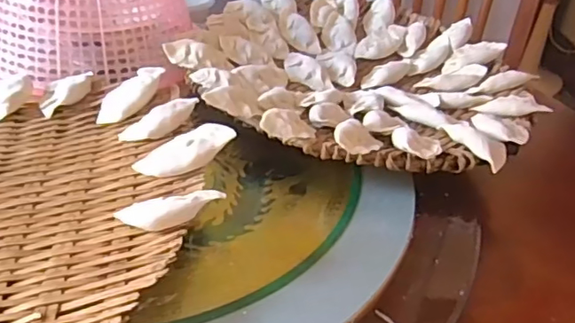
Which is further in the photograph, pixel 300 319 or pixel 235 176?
pixel 235 176

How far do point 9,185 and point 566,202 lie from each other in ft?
2.66

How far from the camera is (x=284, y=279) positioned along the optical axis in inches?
16.05

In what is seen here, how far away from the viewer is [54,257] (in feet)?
1.25

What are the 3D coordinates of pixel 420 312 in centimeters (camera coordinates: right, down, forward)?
(9.1, 10.4, 38.9)

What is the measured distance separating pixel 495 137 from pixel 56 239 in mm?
390

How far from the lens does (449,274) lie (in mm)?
424

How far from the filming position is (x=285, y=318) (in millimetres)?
375

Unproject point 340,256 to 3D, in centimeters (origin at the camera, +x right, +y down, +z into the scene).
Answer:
(4.1, 7.3, 43.6)

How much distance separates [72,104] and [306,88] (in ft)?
0.84

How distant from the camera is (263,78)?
0.64 metres

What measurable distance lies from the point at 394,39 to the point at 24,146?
1.535 ft

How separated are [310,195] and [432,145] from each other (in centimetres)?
11.9

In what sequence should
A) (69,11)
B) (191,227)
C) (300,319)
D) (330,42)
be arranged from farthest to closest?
(330,42) > (69,11) > (191,227) > (300,319)

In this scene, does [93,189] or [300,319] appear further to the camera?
[93,189]

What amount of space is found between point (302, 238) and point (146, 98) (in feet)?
0.68

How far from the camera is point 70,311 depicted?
337 millimetres

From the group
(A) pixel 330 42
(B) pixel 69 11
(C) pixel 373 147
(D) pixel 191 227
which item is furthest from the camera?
(A) pixel 330 42

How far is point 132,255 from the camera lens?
377 millimetres

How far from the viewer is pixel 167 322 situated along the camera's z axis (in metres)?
0.36

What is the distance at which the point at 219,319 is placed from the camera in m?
0.37

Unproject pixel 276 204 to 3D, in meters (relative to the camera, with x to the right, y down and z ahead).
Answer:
(-0.009, 0.037, 0.483)

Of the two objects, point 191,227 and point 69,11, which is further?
point 69,11
